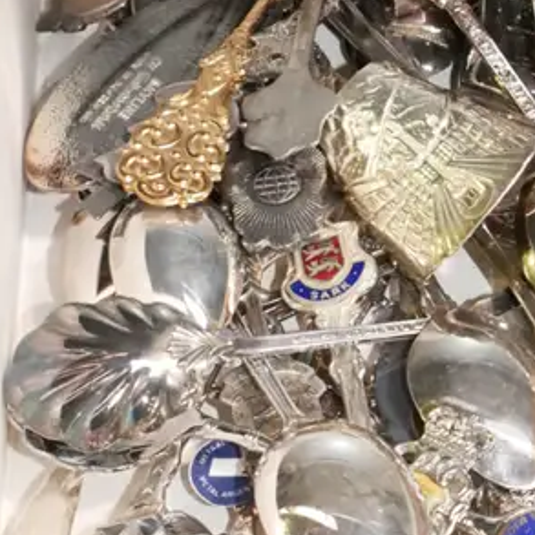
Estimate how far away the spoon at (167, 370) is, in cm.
37.2
